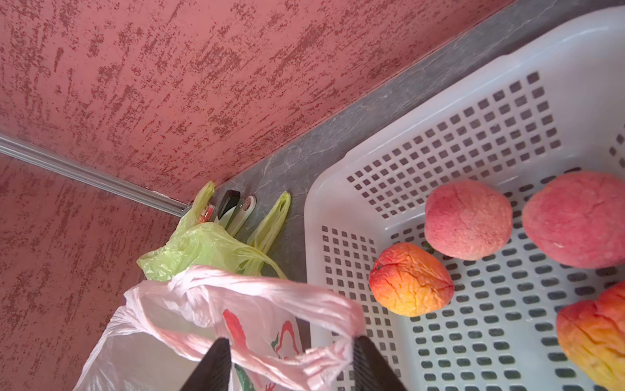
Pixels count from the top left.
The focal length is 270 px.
Q1. how far apart the white basket at (323, 199) and pixel (570, 13)
A1. Around 30.4 centimeters.

Q2. does the white basket at (323, 199) exceed 20 centimeters in distance from the camera
A2. Yes.

Q3. What's the depth to pixel (570, 13)?
A3. Around 30.0 centimeters.

Q4. What's the depth to pixel (467, 204)?
A4. Around 22.8 centimeters.

Q5. Which is further off, pixel (97, 70) or pixel (17, 359)?
A5. Pixel (17, 359).

Q6. distance from camera to pixel (419, 323)?
A6. Around 27.6 centimeters.

